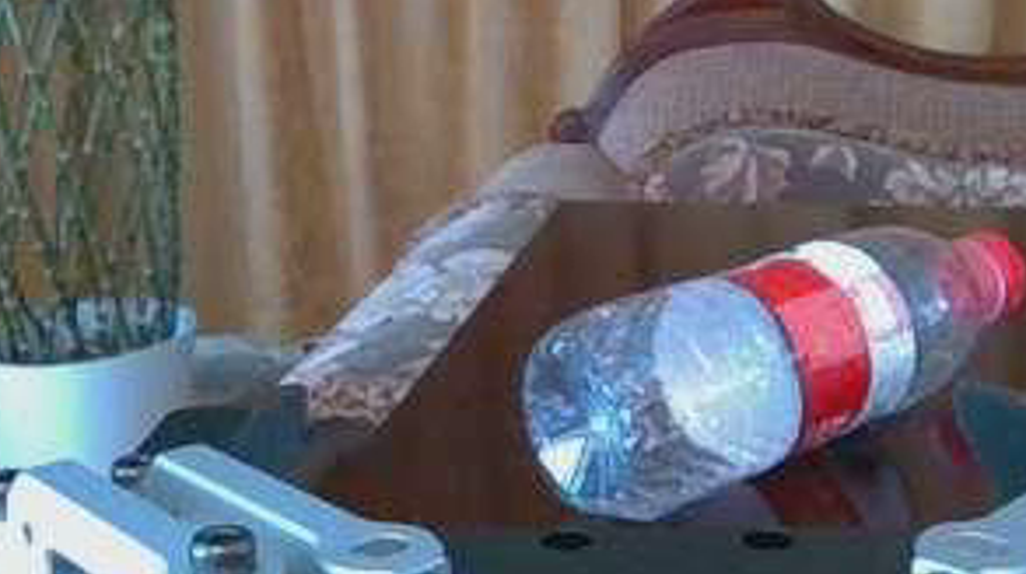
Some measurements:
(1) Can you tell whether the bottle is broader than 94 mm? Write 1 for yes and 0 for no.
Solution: 0
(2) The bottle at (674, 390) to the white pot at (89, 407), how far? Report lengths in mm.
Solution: 1695
